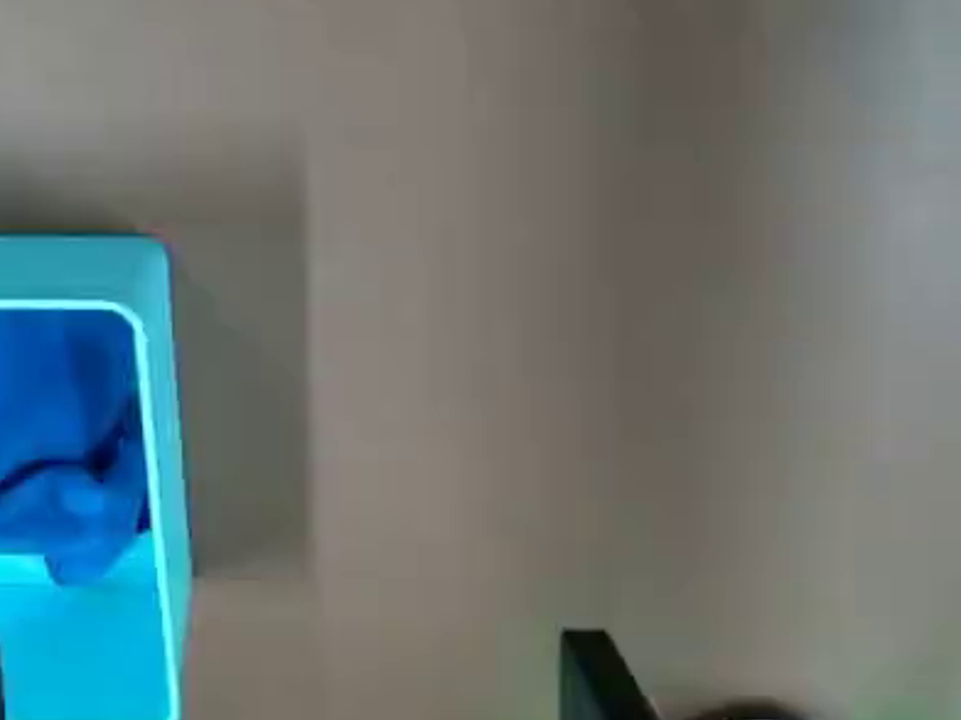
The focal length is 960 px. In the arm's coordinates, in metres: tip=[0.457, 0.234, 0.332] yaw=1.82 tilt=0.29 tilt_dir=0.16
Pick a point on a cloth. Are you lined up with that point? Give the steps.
Cloth: pixel (35, 443)
Going straight down, the gripper lands at: (344, 148)
Offset right in the image ≈ -0.148 m
Offset up in the image ≈ -0.128 m
Image right, in the arm's axes = (cos(yaw), sin(yaw)) = (cos(1.82), sin(1.82)) = (-0.247, 0.969)
Image up, in the arm's axes = (-sin(yaw), cos(yaw)) = (-0.969, -0.247)
Move = offset right · image right + offset up · image up = -0.148 · (-0.247, 0.969) + (-0.128) · (-0.969, -0.247) = (0.161, -0.112) m
New position = tip + move = (0.457, 0.234) + (0.161, -0.112) = (0.618, 0.122) m
Distance to move = √(0.161² + (-0.112)²) = 0.196 m
Lined up (within 0.02 m)? 0.196 ≥ 0.02, so no
